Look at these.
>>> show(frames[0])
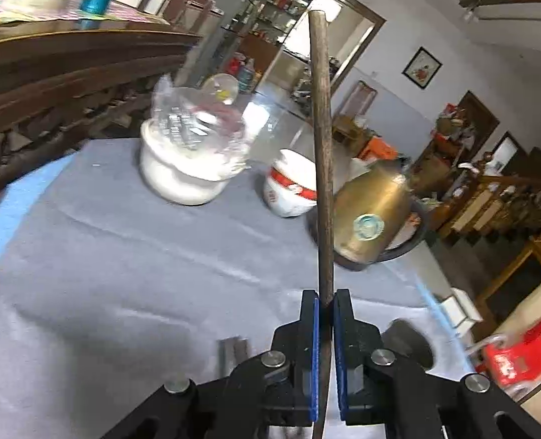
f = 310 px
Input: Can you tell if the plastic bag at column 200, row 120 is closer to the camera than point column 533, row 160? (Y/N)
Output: Y
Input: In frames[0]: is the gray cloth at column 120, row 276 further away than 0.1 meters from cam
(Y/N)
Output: Y
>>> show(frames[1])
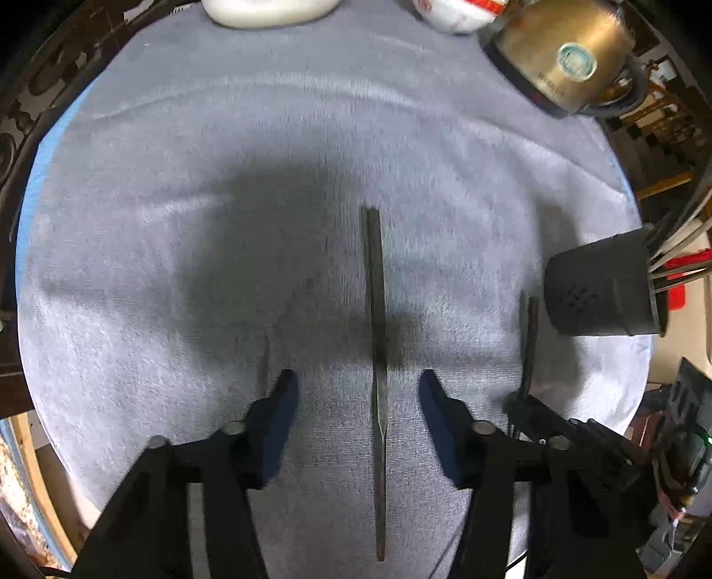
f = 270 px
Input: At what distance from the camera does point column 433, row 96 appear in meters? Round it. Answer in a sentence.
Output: From the viewpoint of this photo, point column 433, row 96 is 0.2 meters away.
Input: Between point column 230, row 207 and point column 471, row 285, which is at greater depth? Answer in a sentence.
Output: Between point column 230, row 207 and point column 471, row 285, the one lying at greater depth is point column 471, row 285.
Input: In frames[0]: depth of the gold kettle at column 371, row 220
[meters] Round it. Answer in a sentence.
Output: The gold kettle at column 371, row 220 has a depth from the camera of 0.5 meters.
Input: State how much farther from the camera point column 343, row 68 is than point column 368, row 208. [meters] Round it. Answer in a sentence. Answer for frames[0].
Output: Compared with point column 368, row 208, point column 343, row 68 is farther from the lens by 3.6 meters.
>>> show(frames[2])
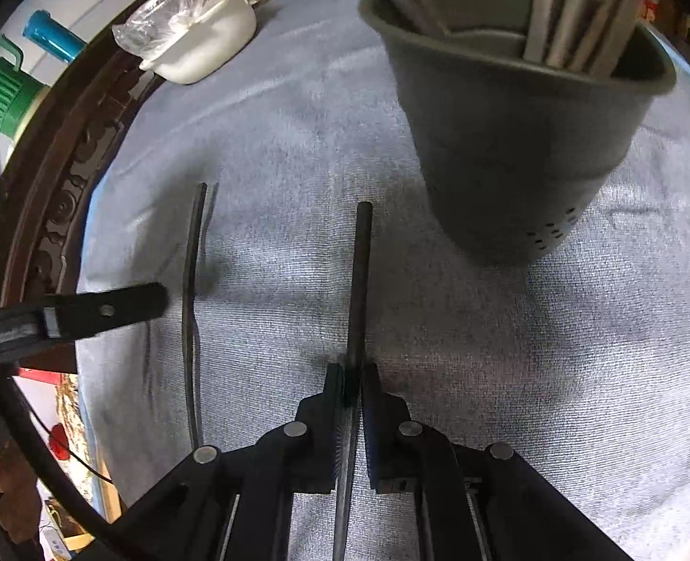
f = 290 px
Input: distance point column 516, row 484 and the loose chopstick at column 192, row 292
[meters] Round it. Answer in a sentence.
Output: As the crow flies, point column 516, row 484 to the loose chopstick at column 192, row 292 is 0.2 meters.
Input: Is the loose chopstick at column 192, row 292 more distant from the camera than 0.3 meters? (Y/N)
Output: N
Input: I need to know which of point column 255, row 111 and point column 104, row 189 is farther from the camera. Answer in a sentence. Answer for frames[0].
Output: Of the two, point column 255, row 111 and point column 104, row 189, the farther is point column 255, row 111.
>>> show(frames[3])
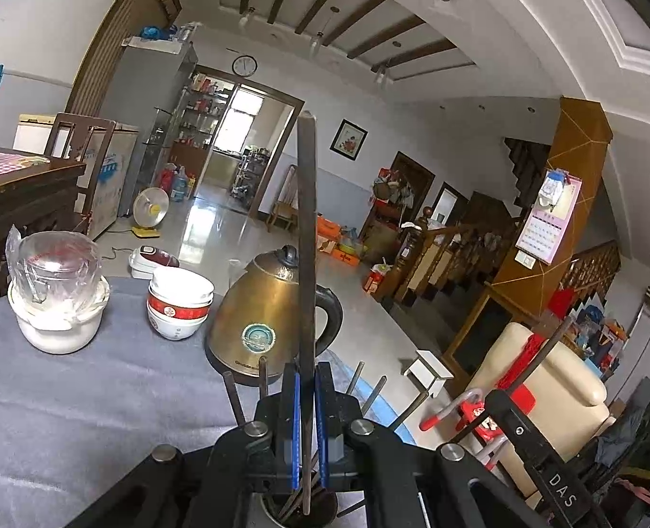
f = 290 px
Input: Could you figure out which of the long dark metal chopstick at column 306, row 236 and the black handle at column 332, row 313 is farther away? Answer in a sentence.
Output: Measured from the camera, the farther of the long dark metal chopstick at column 306, row 236 and the black handle at column 332, row 313 is the black handle.
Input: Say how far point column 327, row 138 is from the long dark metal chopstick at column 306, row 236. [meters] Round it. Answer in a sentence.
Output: As the crow flies, point column 327, row 138 to the long dark metal chopstick at column 306, row 236 is 4.8 meters.
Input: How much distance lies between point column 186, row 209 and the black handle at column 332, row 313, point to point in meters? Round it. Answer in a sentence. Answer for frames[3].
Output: The distance separating point column 186, row 209 and the black handle at column 332, row 313 is roughly 3.6 meters.
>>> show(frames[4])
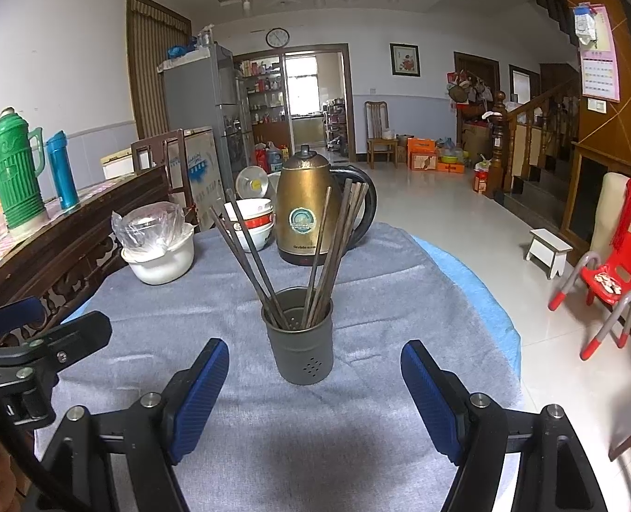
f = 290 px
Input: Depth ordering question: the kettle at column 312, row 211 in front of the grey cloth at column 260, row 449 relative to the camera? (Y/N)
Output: N
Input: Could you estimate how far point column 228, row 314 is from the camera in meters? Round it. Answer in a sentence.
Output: From the viewpoint of this photo, point column 228, row 314 is 0.5 meters away.
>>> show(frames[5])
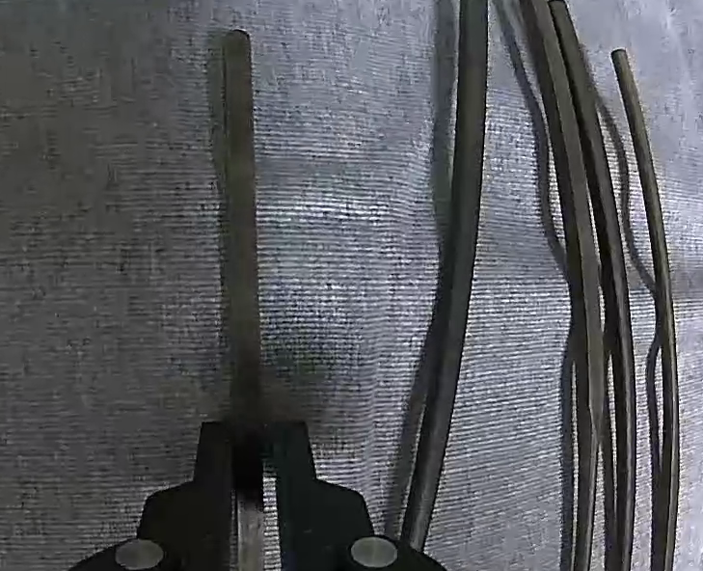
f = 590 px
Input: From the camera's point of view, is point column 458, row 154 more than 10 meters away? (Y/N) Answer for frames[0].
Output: N
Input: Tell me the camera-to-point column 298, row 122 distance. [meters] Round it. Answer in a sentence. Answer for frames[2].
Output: Along the camera's viewing axis, point column 298, row 122 is 0.2 meters out.
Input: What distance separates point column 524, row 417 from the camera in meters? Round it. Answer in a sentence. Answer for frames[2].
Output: From the lens, point column 524, row 417 is about 0.1 meters away.
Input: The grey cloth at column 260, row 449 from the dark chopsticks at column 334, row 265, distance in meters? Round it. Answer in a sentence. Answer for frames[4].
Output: The dark chopsticks at column 334, row 265 lies at a distance from the grey cloth at column 260, row 449 of about 0.2 meters.
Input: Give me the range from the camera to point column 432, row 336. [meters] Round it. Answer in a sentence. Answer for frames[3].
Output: The depth of point column 432, row 336 is 2.6 meters.
